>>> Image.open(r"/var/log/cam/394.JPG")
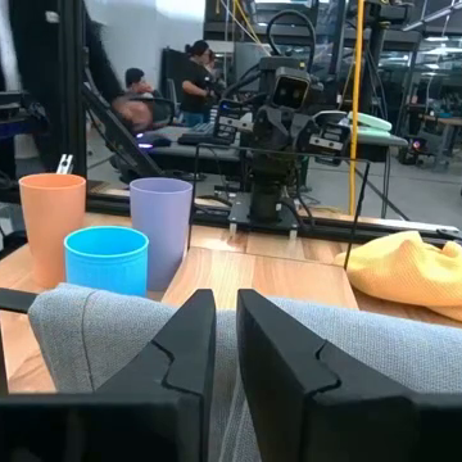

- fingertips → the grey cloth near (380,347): 1.5 in
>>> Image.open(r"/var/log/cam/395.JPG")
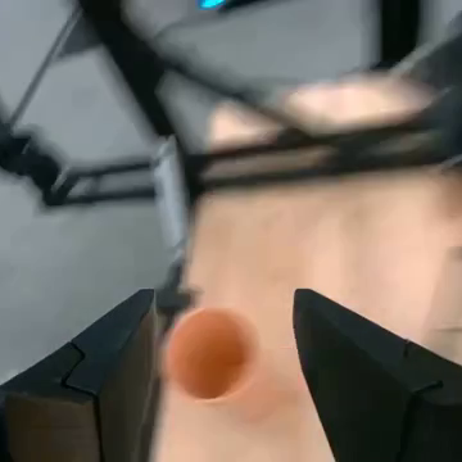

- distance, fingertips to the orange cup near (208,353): 10.5 in
